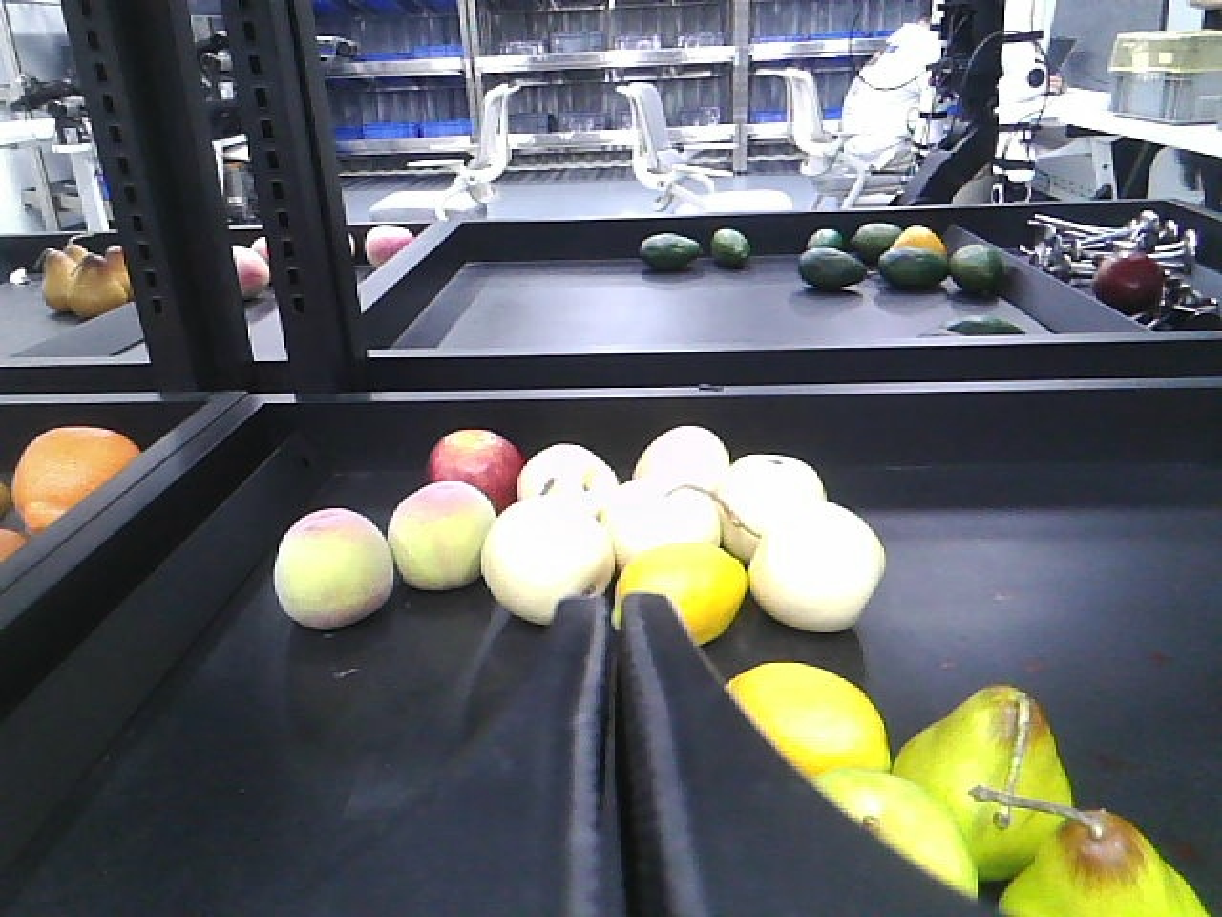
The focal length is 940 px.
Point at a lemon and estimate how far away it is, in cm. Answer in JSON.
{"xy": [682, 583], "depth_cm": 56.4}
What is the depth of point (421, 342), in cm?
118.7
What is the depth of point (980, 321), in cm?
101.2
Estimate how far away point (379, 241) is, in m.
1.532
